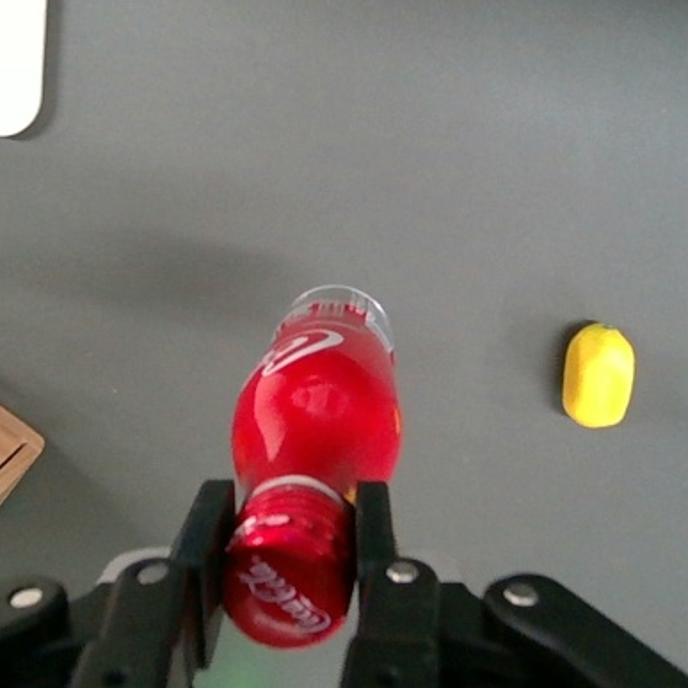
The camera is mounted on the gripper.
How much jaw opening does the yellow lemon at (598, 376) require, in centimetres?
5.0

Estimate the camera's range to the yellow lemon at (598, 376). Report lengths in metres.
0.503

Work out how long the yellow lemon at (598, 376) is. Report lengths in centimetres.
7.9

